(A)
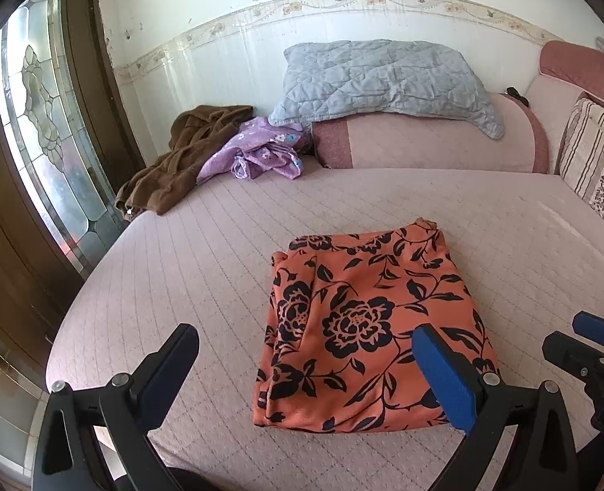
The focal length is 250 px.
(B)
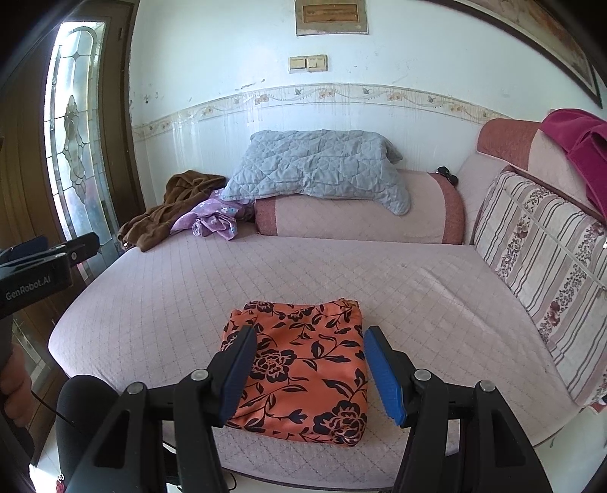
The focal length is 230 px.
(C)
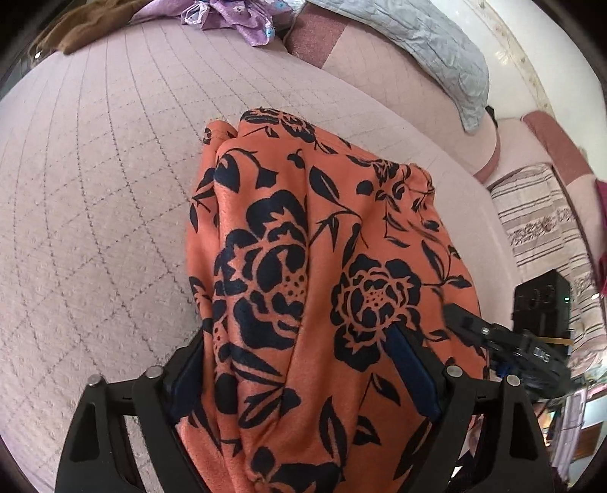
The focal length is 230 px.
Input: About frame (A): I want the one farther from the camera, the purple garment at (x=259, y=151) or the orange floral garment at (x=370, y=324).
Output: purple garment
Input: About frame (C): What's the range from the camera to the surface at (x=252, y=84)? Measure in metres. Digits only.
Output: 0.230
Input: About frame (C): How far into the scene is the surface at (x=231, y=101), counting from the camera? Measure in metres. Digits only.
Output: 0.200
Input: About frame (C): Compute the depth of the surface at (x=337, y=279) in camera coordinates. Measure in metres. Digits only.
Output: 0.118
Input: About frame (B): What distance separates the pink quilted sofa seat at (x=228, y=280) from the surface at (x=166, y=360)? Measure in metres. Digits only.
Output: 0.281
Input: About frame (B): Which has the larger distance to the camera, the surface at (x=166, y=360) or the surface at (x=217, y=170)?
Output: surface at (x=217, y=170)
